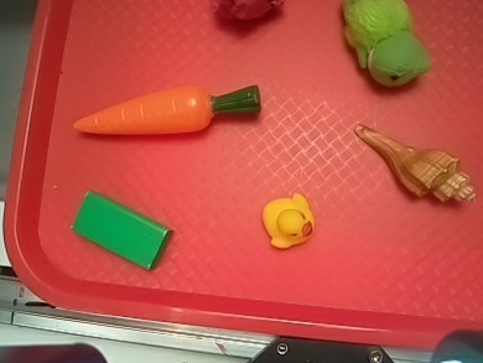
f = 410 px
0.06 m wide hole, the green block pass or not Yes
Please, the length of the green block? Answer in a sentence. It measures roughly 0.063 m.
